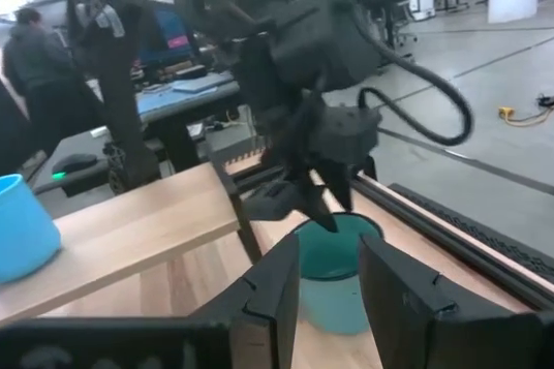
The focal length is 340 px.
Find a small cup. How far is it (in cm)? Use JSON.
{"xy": [330, 289], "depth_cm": 32.6}
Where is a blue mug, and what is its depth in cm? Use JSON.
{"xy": [10, 231], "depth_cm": 32.5}
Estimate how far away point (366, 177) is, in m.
0.640
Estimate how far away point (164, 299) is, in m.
0.491
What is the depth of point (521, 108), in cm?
265.8
